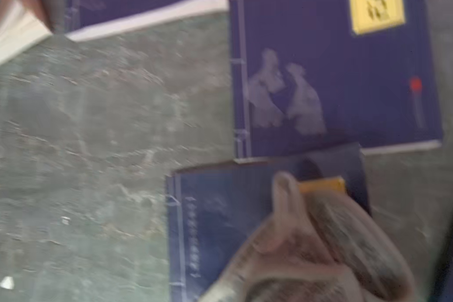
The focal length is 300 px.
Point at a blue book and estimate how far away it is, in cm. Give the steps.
Location: (333, 68)
Endpoints: (231, 38), (427, 28)
Size in the image = √((427 − 231)² + (38 − 28)²) = 196 px
True size ≈ 12.9 cm
Distance from the camera = focal length × true size ÷ size in the image = 300 × 12.9 ÷ 196 = 19.7 cm
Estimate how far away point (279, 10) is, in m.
0.217
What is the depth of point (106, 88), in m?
0.235
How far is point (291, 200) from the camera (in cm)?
16.3
